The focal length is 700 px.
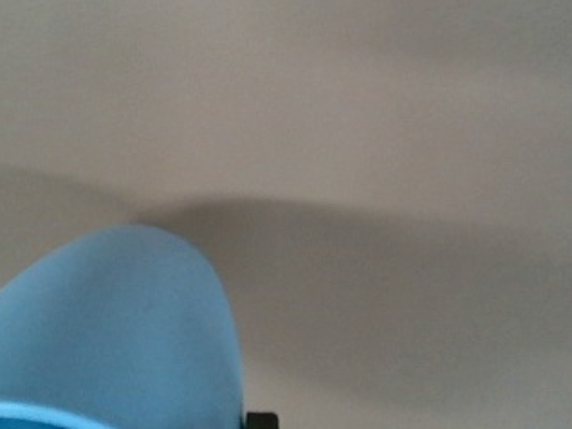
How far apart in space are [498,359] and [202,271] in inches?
4.45

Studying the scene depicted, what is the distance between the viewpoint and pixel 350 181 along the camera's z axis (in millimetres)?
218

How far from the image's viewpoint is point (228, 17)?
0.196 metres

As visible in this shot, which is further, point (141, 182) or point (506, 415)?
point (506, 415)

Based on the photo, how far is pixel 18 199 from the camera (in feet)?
0.752

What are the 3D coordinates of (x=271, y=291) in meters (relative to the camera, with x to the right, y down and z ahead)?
(-0.005, 0.026, 0.240)

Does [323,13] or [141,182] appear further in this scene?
[141,182]

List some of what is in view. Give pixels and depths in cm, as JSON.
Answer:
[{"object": "cup", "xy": [78, 370], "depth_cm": 12.2}]

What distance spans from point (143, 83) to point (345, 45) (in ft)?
0.199

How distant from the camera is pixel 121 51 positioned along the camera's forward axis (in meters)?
0.203

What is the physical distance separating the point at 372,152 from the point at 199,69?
0.057 m

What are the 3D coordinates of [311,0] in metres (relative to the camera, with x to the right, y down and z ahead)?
(0.007, -0.059, 0.192)

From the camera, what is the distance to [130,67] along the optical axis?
0.205 meters

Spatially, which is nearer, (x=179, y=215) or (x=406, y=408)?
(x=179, y=215)

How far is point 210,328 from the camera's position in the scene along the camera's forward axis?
170 mm

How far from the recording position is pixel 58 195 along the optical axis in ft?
0.746

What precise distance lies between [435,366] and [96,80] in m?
0.152

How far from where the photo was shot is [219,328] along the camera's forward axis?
0.586ft
